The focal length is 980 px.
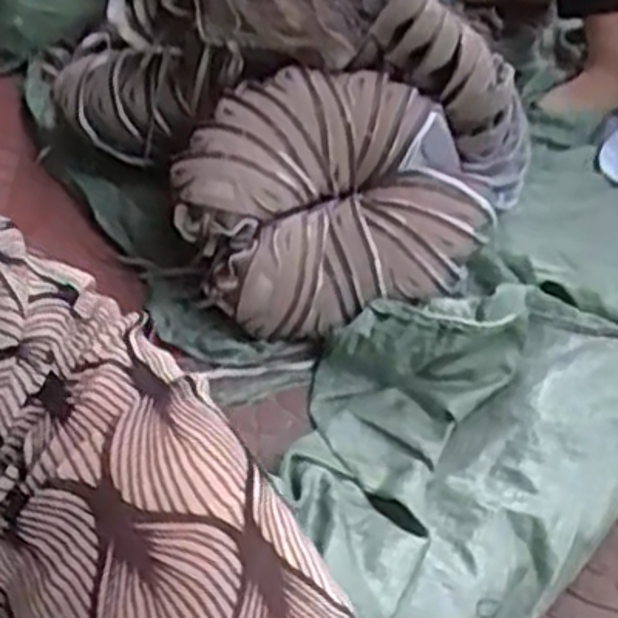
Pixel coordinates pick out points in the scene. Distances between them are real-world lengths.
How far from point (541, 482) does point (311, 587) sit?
34.75 inches

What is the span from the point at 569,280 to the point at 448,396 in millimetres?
252

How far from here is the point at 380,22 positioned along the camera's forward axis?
1310 mm

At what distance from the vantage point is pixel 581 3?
7.441 feet

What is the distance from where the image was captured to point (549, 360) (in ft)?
4.031

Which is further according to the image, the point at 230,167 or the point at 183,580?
the point at 230,167

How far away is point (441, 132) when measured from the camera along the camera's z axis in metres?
1.348

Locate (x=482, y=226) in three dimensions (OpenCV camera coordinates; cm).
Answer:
(22.7, -10.8, 128.7)

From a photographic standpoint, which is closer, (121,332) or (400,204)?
(121,332)

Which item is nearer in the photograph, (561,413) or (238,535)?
(238,535)

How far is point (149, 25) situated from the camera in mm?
1335

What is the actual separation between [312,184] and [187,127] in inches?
10.02

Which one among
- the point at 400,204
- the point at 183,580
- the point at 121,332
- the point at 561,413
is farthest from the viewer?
the point at 400,204

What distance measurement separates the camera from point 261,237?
1.167m

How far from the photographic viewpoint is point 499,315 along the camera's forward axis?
45.57 inches

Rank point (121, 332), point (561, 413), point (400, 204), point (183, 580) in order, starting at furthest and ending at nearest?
1. point (400, 204)
2. point (561, 413)
3. point (121, 332)
4. point (183, 580)

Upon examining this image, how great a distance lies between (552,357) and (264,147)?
44.4 centimetres

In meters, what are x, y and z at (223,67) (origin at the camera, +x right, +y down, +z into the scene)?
(-0.110, -0.311, 1.276)

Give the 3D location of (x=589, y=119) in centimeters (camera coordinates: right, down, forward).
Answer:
(51.2, -34.5, 180.5)

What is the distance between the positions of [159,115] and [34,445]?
1177 mm

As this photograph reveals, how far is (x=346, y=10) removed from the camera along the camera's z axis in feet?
4.306

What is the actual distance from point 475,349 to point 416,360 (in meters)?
0.080

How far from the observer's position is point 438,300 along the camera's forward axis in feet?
3.847
